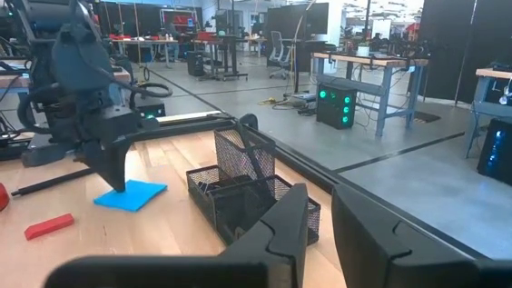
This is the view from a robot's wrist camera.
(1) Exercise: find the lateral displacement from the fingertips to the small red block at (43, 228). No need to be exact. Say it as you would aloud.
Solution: left: thirteen inches
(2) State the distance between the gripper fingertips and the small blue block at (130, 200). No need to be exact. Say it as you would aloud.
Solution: seventeen inches
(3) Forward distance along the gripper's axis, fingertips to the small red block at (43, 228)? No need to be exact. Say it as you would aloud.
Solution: nine inches
